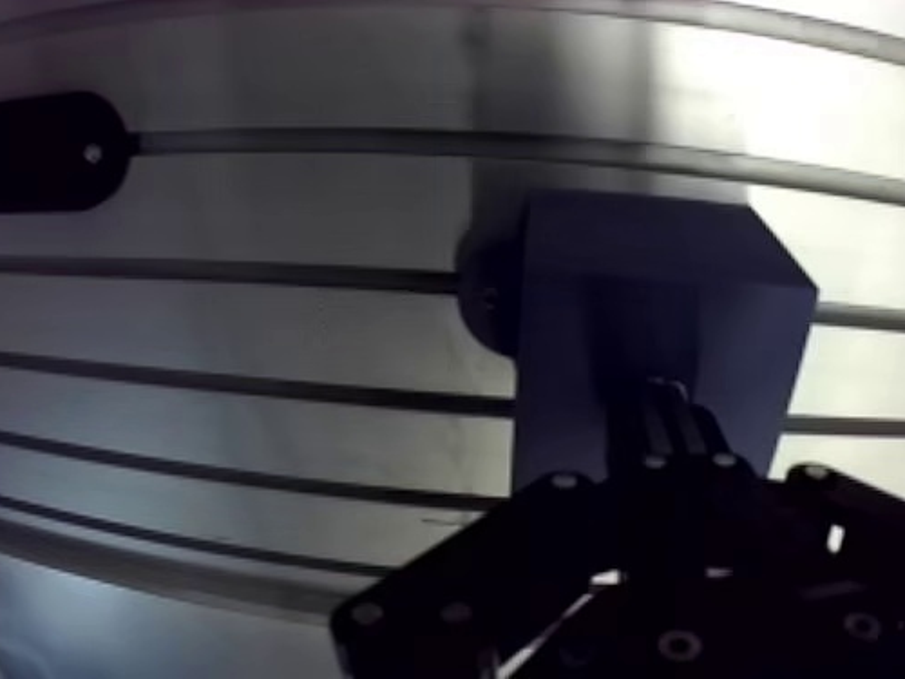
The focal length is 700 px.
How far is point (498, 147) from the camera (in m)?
0.222
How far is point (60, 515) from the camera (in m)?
0.314
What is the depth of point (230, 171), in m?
0.222
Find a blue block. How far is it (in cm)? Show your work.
Pixel: (670, 294)
Edge pixels: (517, 337), (801, 354)
Size in the image = √((801 - 517)² + (354 - 337)²) = 285 px
Actual size ≈ 7.4 cm
Depth = focal length · actual size / size in the image = 700 · 7.4 / 285 = 18.2 cm
